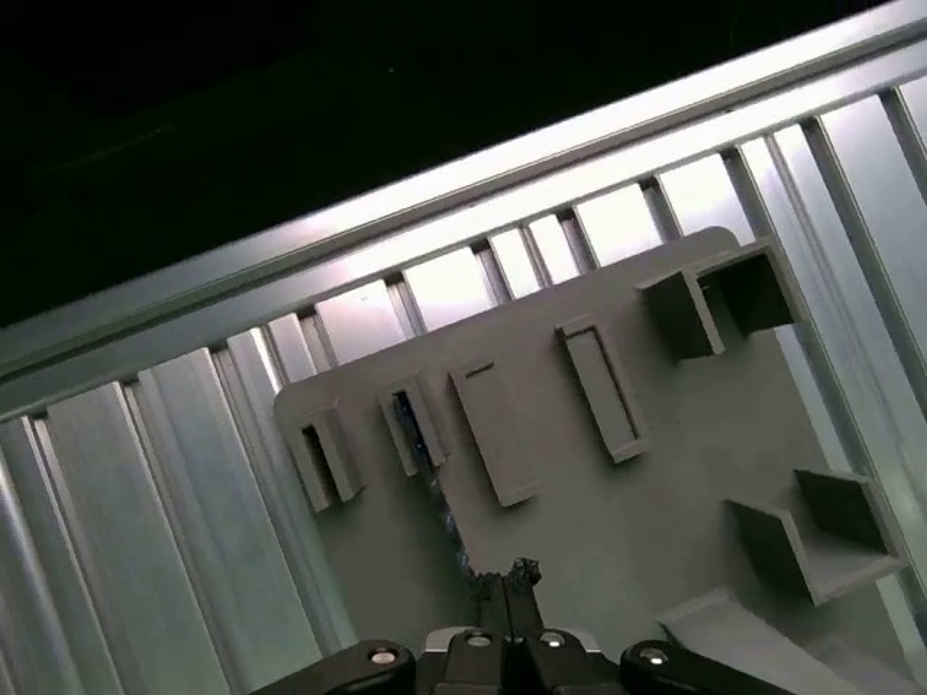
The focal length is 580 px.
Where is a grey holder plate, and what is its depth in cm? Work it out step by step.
Pixel: (594, 452)
Opposite edges: (339, 581), (817, 445)
Apparent size = √((817 - 339)² + (581 - 445)²) = 497 px
True size ≈ 20.6 cm
Distance = focal length × true size / apparent size = 580 × 20.6 / 497 = 24.0 cm
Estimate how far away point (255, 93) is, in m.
0.94
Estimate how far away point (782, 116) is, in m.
0.25
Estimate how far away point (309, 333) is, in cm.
24.3
